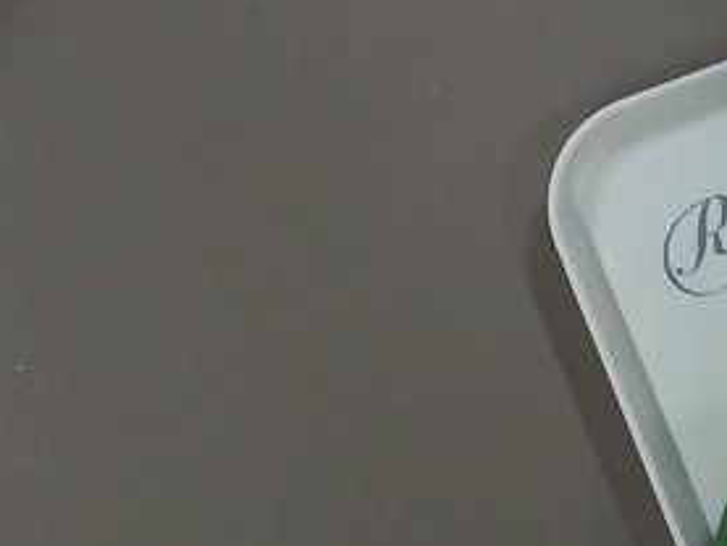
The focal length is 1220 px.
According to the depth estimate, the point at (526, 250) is 36.0 centimetres from the camera.
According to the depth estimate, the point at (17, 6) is 38.5 centimetres from the camera.
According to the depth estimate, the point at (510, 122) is 36.6 centimetres from the camera.
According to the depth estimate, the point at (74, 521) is 35.9 centimetres from the camera.
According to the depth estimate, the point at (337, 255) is 36.4 centimetres from the camera.
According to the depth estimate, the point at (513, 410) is 35.3 centimetres from the camera.
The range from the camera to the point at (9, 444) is 36.4 centimetres.
